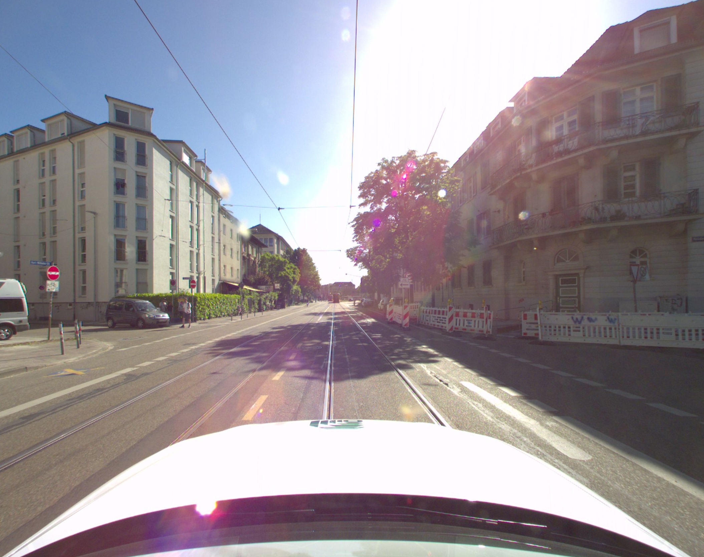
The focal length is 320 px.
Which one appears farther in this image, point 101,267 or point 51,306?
point 51,306

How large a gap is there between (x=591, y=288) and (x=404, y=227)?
13.8 metres

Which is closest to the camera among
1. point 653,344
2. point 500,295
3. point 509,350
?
point 509,350

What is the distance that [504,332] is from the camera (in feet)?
49.3

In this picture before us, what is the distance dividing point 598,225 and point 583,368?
32.4 ft

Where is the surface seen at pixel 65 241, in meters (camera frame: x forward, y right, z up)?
(26.63, -24.80, 3.17)

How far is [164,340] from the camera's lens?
39.9 feet

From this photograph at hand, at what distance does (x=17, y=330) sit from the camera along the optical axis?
14088 millimetres

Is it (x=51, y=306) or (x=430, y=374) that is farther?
(x=51, y=306)

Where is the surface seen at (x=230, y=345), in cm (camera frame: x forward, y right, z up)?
(1039, -404, -222)

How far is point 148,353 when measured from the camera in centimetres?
930

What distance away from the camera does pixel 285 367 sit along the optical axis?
23.0 feet

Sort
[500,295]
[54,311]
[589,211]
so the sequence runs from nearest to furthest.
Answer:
[589,211] < [500,295] < [54,311]

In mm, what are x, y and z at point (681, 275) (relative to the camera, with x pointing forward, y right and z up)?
(14172, 13425, 64)

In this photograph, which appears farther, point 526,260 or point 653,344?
point 526,260

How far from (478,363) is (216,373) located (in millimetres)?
5759

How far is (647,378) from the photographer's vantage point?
6.46 metres

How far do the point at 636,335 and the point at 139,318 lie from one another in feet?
76.6

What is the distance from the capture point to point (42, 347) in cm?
1055

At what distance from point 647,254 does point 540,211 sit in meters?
4.67

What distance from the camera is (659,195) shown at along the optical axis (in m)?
14.4

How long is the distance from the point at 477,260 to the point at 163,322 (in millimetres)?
21448

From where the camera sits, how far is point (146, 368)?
7015mm
